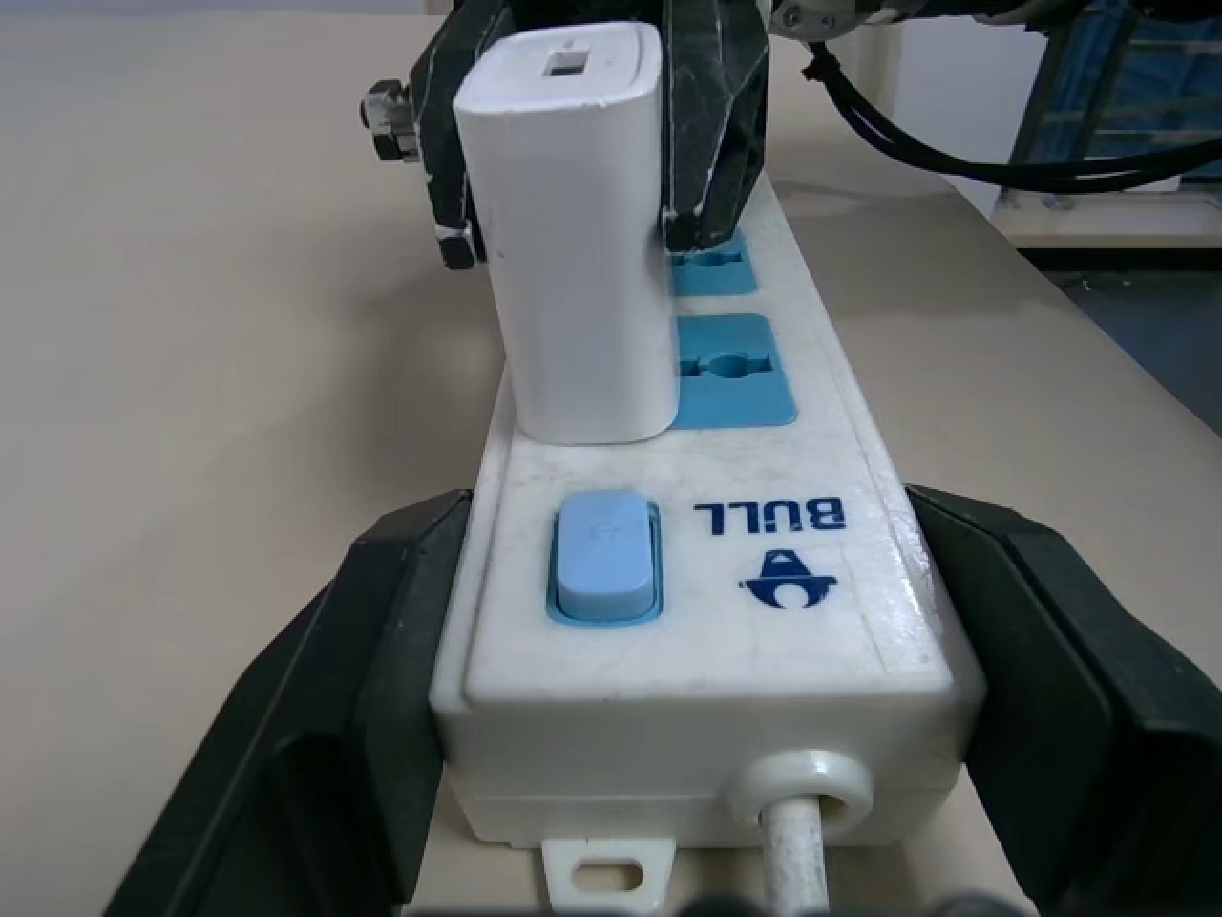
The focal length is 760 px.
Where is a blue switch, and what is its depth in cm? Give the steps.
Location: (604, 553)
Endpoints: (552, 557), (659, 557)
Apparent size = 659 − 552 = 107 px
Physical size ≈ 1.2 cm
Depth = focal length × physical size ÷ apparent size = 760 × 1.2 ÷ 107 = 8.5 cm
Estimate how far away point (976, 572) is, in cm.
8.0
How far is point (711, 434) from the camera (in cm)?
10.5
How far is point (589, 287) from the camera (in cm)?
8.6
